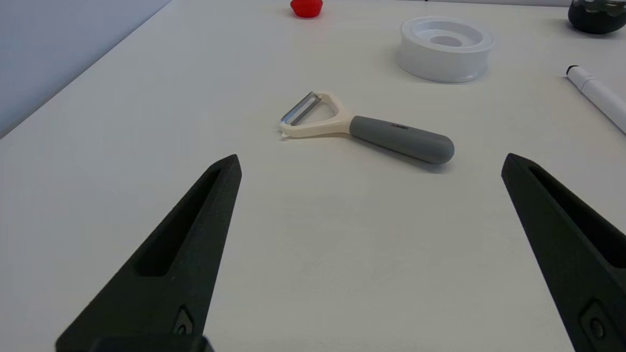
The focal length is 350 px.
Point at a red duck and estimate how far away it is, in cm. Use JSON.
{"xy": [306, 2], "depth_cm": 49.0}
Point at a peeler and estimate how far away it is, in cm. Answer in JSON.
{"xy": [401, 138], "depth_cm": 27.2}
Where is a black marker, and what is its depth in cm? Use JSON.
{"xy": [619, 111], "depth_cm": 31.7}
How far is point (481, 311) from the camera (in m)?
0.185
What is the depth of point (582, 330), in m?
0.080
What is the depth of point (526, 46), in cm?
45.6
